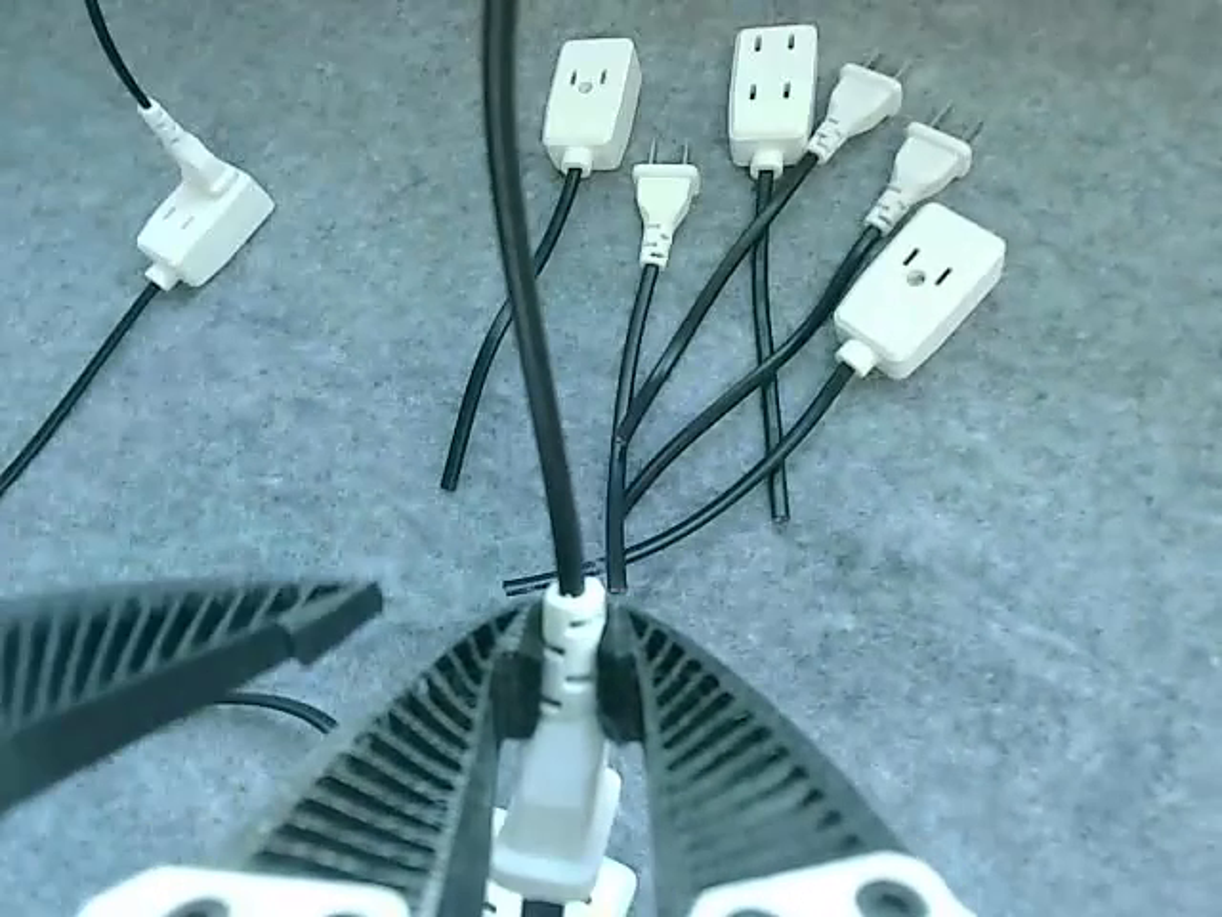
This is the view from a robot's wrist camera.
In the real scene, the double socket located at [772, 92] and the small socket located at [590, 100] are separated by 6.7 cm, point to point.
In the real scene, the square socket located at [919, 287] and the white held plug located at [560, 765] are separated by 19.2 cm, point to point.
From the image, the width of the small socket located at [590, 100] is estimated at 3.3 cm.
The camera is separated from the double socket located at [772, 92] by 29.9 cm.
